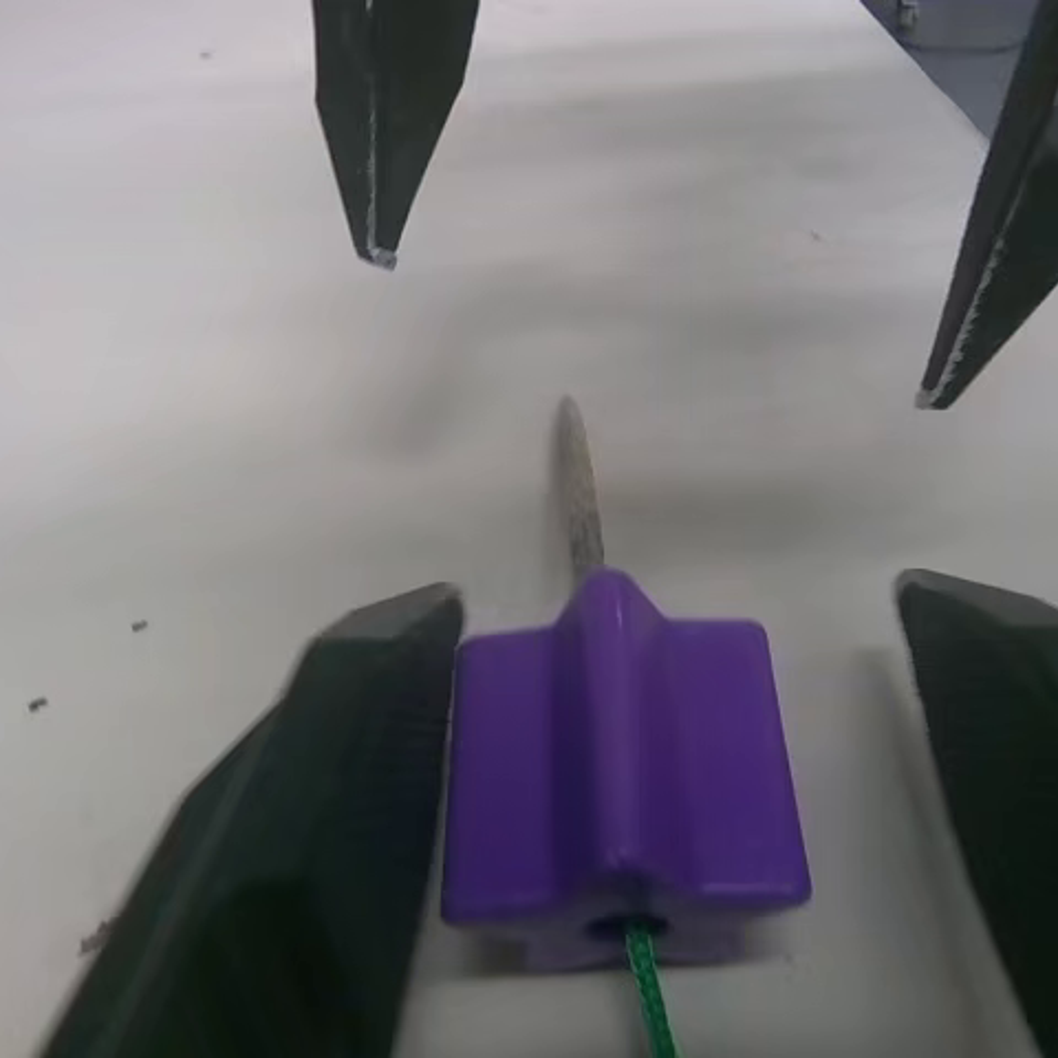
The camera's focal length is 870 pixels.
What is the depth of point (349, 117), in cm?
10.4
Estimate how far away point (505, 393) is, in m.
0.150
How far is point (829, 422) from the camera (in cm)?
14.2
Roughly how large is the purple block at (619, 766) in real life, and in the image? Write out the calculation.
True size ≈ 3.2 cm
Endpoints: (610, 569), (627, 914)
Apparent size = sqrt((627 - 610)^2 + (914 - 569)^2) = 345 px
